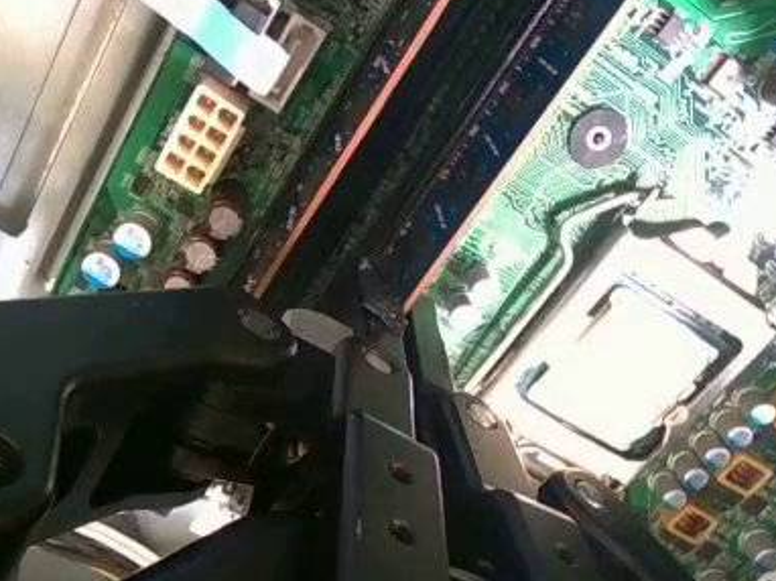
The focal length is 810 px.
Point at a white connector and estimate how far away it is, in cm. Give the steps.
Pixel: (210, 124)
Edges: (176, 183), (231, 90)
Size in pixels = sqrt((231 - 176)^2 + (183 - 90)^2) = 108 px
Actual size: about 2.0 cm
Depth = focal length * actual size / size in pixels = 810 * 2.0 / 108 = 15.0 cm
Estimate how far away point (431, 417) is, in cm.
12.8
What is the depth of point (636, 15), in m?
0.150
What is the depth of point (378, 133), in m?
0.154
